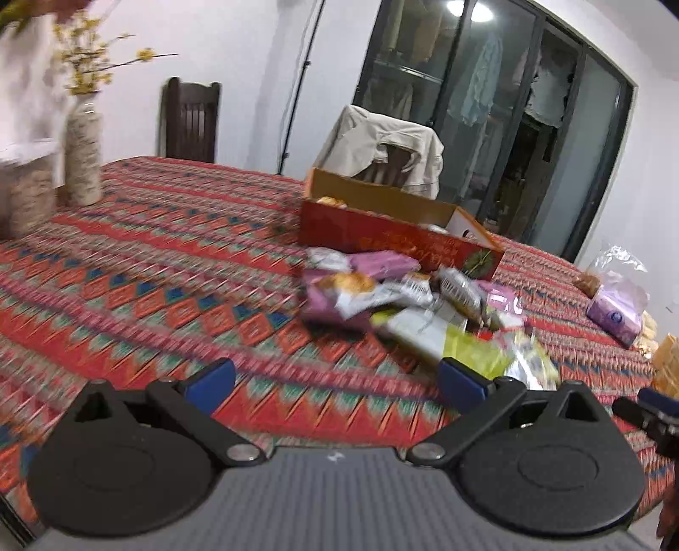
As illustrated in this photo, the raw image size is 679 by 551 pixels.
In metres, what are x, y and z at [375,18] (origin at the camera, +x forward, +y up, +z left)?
(1.452, 1.638, -0.239)

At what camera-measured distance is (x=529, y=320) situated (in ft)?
1.40

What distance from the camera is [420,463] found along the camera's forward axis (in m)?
0.06

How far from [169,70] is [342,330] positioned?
35.41 inches

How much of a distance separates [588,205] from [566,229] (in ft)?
1.03

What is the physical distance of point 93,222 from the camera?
0.35 m

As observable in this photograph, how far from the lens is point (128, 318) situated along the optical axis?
0.780 feet

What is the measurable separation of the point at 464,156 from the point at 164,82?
234.7 centimetres

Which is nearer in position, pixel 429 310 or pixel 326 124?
pixel 429 310

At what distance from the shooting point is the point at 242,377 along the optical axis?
0.745 ft

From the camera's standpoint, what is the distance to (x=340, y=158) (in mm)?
1297

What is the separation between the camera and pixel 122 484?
0.04 metres

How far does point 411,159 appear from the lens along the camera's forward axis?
1310 mm

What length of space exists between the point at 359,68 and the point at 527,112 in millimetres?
1859

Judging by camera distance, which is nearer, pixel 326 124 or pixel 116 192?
pixel 116 192

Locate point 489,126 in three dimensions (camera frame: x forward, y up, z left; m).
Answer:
(2.190, 1.303, -1.276)

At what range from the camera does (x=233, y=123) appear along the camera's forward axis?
4.699 ft

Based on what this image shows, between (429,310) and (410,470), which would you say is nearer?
(410,470)

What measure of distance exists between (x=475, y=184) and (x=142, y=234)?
2.54 meters

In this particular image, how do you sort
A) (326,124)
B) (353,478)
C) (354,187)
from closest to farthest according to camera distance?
(353,478), (354,187), (326,124)

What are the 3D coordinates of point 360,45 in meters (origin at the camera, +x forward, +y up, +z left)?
(1.545, 1.458, -0.145)

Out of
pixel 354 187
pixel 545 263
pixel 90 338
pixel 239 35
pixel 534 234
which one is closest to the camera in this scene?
pixel 90 338

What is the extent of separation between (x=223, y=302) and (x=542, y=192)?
2627 mm
